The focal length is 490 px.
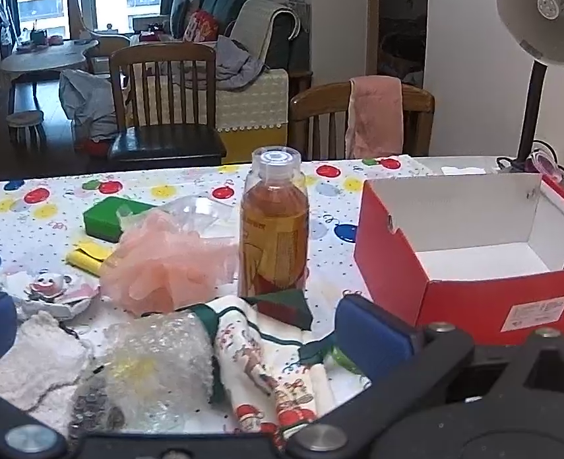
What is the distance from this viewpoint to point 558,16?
0.535 m

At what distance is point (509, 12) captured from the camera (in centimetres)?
57.4

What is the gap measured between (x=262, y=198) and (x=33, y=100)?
3.614m

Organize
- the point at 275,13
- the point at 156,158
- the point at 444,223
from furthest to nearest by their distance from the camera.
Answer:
the point at 275,13 → the point at 156,158 → the point at 444,223

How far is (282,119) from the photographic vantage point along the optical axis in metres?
2.214

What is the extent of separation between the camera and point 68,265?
57.5 cm

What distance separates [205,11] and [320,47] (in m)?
1.783

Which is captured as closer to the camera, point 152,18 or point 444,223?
point 444,223

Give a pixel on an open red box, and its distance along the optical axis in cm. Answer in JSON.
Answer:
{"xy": [484, 261], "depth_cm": 61.7}

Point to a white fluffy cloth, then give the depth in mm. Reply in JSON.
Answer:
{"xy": [39, 364], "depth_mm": 399}

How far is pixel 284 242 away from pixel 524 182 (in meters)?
0.377

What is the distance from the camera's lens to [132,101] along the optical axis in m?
1.960

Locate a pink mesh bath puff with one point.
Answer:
[160,267]

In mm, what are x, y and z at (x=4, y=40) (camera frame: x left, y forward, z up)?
(2775, 4182, 1922)

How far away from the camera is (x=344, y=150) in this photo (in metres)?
1.371

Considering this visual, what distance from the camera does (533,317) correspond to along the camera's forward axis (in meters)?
0.442

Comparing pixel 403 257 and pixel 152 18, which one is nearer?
pixel 403 257

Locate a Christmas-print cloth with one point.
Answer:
(272,370)

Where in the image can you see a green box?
[109,218]

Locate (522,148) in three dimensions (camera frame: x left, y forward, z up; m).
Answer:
(-0.433, 0.791, 0.128)

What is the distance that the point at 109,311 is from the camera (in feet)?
1.677

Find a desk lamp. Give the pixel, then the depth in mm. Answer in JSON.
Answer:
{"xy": [546, 24], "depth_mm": 556}

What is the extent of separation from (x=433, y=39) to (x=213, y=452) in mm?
1409
